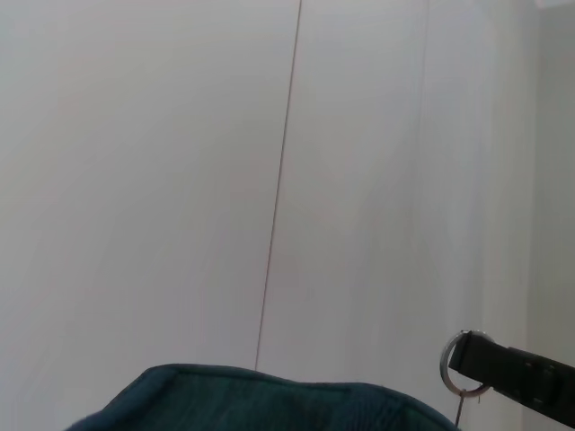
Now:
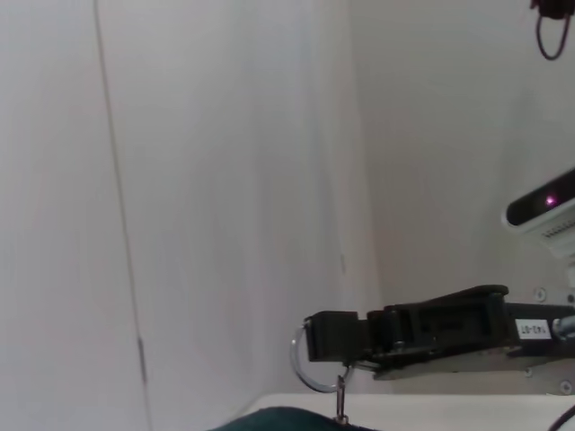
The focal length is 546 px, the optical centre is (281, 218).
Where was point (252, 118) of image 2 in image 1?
[405, 218]
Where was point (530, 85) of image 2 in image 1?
out of view
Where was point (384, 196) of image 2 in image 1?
[546, 330]
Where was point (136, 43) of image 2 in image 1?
[312, 137]
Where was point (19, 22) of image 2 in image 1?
[226, 109]
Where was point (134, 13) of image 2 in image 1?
[316, 114]
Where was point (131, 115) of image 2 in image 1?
[295, 193]
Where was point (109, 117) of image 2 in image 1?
[276, 191]
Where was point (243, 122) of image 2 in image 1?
[395, 220]
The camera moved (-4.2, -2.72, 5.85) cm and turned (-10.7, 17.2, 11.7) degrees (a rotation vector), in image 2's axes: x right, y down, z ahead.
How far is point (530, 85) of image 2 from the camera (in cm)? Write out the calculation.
Same point in image 1: out of view, so can't triangulate
Depth ≈ 135.6 cm
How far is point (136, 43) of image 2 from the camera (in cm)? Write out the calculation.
Same point in image 1: (312, 137)
Lens distortion: small
Corrected for the turn = (312, 137) rotated by (10.7, -17.2, -11.7) degrees = (113, 36)
Disparity in x = 113 − 136 = -23 px
Pixels from centre = 113 − 281 = -168 px
Depth = (focal length × move right − pixels from centre × move ahead) / disparity = (546 × (-4.2) − (-168) × 5.85) / (-23) = (-2293.2 − (-982.8)) / (-23) = -1310.4 / (-23) = 57.0 cm
